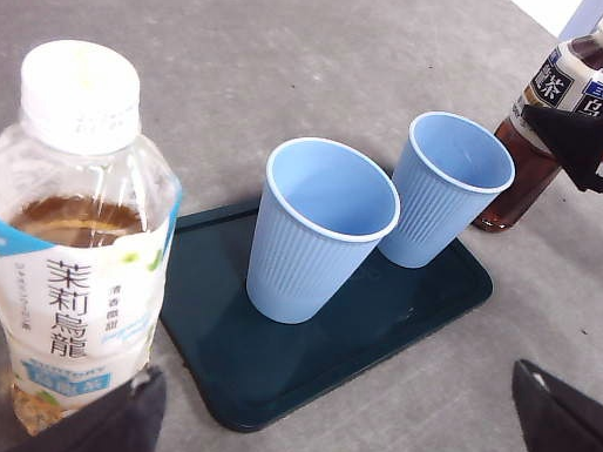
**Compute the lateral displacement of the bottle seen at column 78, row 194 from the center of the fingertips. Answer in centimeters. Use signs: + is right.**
-8.0

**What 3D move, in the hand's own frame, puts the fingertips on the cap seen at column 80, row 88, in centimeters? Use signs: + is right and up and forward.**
(-7.2, 6.1, 4.7)

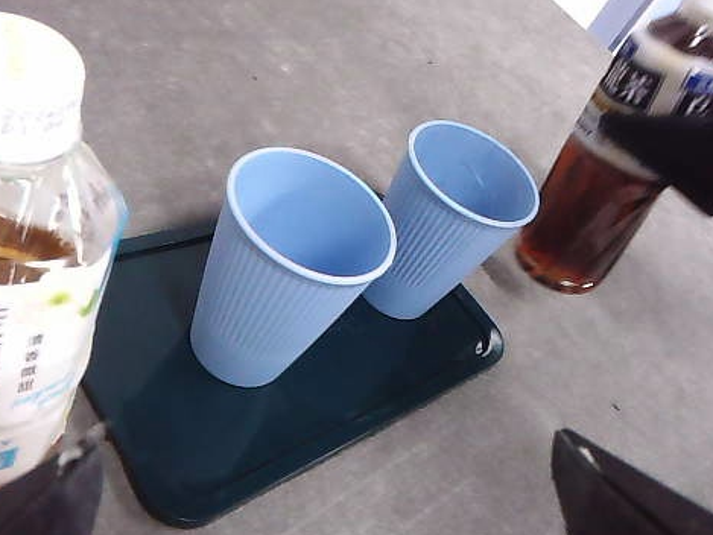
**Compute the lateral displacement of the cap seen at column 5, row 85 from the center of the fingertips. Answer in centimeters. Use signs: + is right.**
-6.7

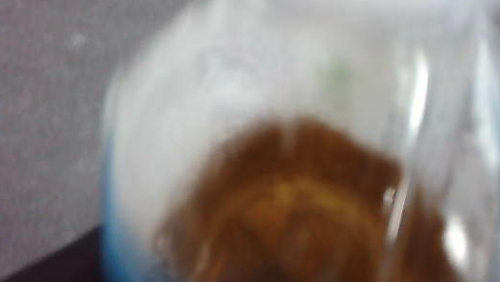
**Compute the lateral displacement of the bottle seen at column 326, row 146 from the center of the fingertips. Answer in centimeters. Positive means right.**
1.8

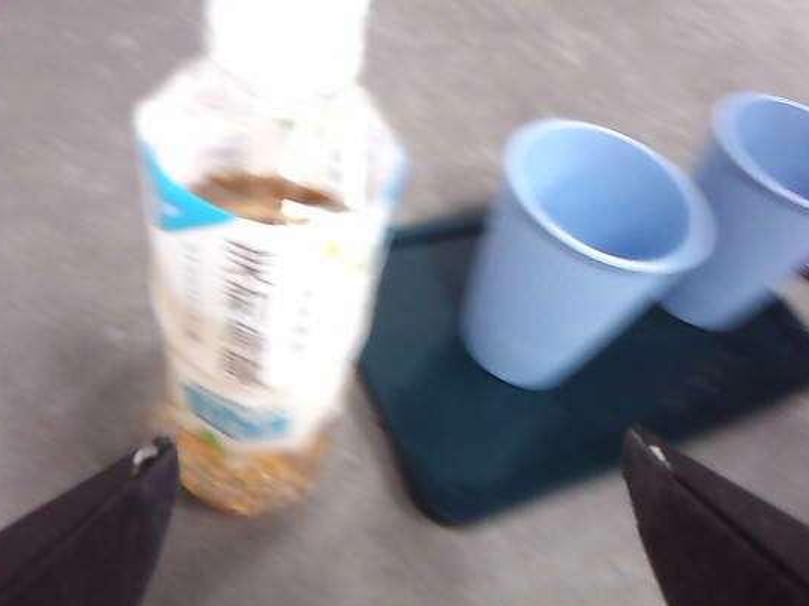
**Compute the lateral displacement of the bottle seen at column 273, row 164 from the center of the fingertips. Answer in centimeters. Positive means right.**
-2.9

